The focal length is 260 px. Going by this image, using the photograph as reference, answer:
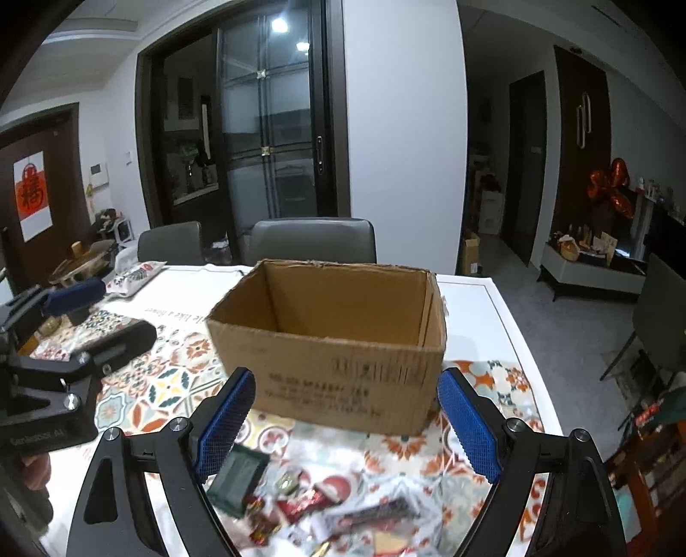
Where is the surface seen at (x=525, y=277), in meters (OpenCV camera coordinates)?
(1.672, -0.165, 2.078)

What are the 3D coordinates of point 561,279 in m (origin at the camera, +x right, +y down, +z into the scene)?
(1.720, -0.124, 1.612)

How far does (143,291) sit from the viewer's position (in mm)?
615

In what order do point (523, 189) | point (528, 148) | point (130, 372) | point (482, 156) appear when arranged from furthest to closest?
point (482, 156) → point (523, 189) → point (528, 148) → point (130, 372)

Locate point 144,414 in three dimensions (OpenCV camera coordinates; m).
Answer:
(-0.308, 0.181, 0.284)

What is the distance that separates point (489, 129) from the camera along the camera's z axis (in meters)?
2.689

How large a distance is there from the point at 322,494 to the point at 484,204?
3.518 meters

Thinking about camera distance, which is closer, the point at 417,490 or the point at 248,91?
the point at 417,490

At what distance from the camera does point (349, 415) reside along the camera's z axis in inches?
10.46

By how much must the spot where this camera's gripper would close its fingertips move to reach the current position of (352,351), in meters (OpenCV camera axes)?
(0.003, 0.008, 0.079)

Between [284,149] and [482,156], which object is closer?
[284,149]

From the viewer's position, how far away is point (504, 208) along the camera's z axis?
2832 millimetres

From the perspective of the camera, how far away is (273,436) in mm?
282

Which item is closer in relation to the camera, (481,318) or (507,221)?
(481,318)

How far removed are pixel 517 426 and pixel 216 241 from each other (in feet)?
9.110

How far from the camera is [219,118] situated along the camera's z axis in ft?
4.012

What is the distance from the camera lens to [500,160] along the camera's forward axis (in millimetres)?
2746

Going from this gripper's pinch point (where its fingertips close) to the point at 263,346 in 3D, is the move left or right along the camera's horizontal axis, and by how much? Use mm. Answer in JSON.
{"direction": "left", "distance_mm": 77}

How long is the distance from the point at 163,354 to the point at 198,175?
306.5 cm

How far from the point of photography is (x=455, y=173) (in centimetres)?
113.4

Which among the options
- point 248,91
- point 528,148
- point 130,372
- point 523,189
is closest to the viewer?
point 130,372

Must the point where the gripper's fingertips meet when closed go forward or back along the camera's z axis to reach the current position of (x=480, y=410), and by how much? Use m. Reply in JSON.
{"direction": "back", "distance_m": 0.047}

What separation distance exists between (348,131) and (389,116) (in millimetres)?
214

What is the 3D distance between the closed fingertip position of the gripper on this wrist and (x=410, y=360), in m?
0.088

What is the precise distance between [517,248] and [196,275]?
3.062 metres

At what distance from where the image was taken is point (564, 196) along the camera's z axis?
5.209ft

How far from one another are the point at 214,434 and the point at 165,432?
0.059 ft
